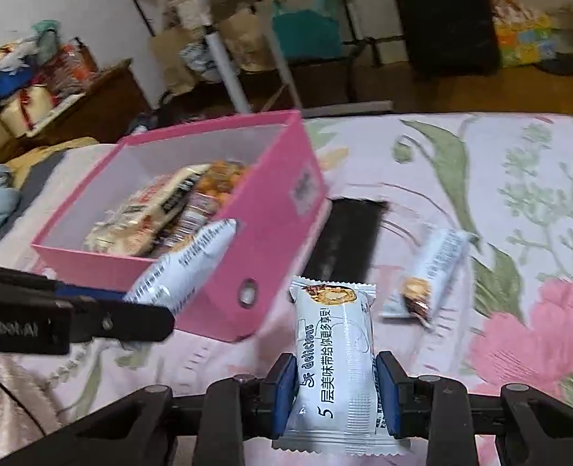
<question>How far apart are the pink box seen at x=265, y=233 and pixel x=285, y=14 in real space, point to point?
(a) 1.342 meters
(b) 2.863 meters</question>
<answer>a</answer>
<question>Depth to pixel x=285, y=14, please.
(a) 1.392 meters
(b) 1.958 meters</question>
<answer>a</answer>
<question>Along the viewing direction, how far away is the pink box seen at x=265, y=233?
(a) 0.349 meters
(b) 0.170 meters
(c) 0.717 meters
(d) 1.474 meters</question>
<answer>a</answer>
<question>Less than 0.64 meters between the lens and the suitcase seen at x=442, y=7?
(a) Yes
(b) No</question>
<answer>b</answer>
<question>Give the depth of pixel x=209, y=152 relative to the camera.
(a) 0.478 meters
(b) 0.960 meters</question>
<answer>a</answer>
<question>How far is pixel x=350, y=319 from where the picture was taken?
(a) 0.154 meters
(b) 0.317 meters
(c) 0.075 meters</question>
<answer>a</answer>
